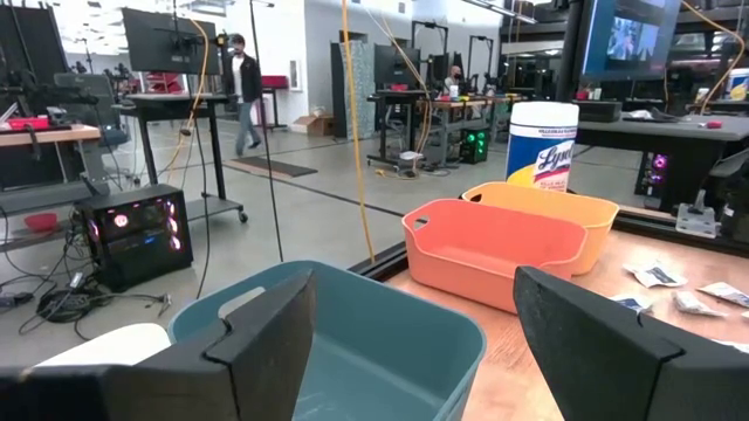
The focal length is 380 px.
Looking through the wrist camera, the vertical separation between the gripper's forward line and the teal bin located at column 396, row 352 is sixteen centimetres down.
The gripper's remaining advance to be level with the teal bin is sixteen centimetres.
